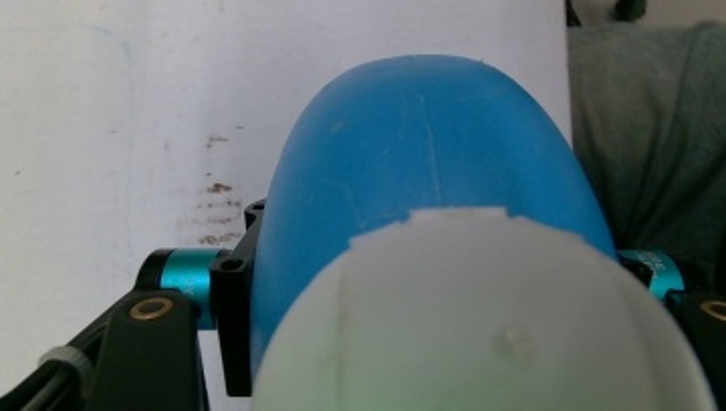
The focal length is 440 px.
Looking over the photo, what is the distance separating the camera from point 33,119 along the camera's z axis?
1.012 ft

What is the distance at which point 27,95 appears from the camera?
12.21 inches

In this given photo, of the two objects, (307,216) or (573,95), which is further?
(573,95)

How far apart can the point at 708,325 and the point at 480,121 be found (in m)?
0.058

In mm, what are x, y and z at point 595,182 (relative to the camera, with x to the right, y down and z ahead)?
(205, -20, 381)

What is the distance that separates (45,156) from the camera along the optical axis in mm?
305

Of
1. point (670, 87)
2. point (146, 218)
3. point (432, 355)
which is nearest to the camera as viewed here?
point (432, 355)

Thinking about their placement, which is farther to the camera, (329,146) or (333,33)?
(333,33)

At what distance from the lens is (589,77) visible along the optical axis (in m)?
0.367

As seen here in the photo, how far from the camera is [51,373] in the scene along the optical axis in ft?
0.256

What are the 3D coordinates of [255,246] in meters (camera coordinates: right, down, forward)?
(-0.026, 0.010, 0.107)

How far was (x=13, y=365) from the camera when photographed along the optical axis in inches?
11.53

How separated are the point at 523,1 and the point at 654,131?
0.517 feet

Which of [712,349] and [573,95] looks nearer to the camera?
[712,349]

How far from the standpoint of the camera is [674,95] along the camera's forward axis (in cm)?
34.4

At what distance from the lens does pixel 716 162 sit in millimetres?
329

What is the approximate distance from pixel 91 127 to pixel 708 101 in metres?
0.458

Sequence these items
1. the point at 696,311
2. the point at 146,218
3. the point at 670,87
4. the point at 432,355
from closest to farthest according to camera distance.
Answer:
the point at 432,355 < the point at 696,311 < the point at 146,218 < the point at 670,87

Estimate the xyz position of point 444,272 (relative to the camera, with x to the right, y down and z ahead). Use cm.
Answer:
(1.3, 1.1, 6.8)

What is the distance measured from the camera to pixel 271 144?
30.1 centimetres

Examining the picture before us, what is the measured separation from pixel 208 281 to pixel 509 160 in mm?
71

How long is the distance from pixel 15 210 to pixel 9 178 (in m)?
0.023

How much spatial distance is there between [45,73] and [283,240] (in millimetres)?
320
